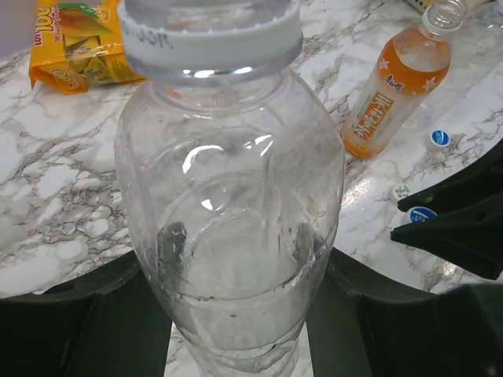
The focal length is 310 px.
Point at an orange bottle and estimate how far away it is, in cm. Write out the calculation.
Position in the image: (413, 63)
Edges: (380, 54), (427, 94)
Size in pixels = √((427 − 380)² + (94 − 54)²) = 62 px
True size ≈ 6.0 cm
Distance = focal length × true size ÷ size in pixels = 310 × 6.0 ÷ 62 = 30.0 cm
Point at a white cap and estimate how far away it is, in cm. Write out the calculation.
Position in the image: (437, 140)
Edges: (438, 129), (438, 151)
Size in pixels = 151 − 129 = 22 px
True size ≈ 3.1 cm
Distance = focal length × true size ÷ size in pixels = 310 × 3.1 ÷ 22 = 43.7 cm
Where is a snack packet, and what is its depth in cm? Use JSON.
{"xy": [77, 54], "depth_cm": 42.1}
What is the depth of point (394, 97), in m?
0.307
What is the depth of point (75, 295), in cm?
6.6
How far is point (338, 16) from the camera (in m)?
0.537
